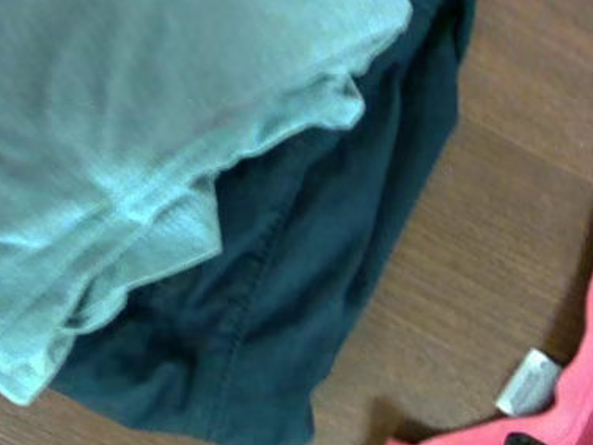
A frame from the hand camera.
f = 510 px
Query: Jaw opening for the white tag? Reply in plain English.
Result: 0.021 metres
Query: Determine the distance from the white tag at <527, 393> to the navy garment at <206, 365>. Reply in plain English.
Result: Approximately 0.159 metres.
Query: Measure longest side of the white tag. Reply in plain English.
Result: Maybe 0.032 metres.
